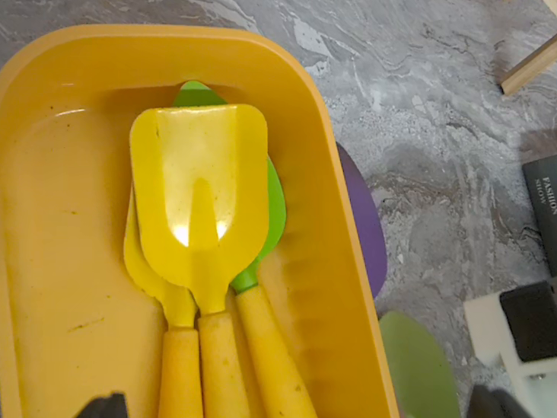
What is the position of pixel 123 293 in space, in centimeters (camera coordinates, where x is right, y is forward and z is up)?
(-7.7, 26.9, -3.7)

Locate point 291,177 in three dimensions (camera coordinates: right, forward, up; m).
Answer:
(0.008, 0.294, 0.019)

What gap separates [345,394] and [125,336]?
0.375ft

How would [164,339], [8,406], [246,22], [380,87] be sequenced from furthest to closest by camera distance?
[380,87] → [246,22] → [164,339] → [8,406]

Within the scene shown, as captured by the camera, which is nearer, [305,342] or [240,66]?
[240,66]

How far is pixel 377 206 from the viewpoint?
364 mm

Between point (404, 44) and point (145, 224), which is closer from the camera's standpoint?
point (145, 224)

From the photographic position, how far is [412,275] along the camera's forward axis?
37.2 cm

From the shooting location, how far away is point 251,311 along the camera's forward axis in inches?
11.21

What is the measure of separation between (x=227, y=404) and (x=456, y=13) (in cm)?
36.7

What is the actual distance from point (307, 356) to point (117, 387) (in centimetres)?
10.1

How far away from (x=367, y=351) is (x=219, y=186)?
108 mm

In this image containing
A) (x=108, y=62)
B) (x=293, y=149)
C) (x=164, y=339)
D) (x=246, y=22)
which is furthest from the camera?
(x=246, y=22)

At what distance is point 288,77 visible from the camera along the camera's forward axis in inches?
10.64

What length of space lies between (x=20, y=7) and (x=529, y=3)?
1.615ft

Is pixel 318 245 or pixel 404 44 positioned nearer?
pixel 318 245

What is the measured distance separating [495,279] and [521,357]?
0.189 meters

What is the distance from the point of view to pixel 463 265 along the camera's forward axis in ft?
1.318

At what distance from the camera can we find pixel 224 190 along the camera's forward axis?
0.890 ft

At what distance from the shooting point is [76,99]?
26.1 centimetres

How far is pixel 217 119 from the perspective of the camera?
0.862 ft

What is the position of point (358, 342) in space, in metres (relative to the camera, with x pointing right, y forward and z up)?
(0.041, 0.273, -0.061)

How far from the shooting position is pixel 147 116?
9.82 inches
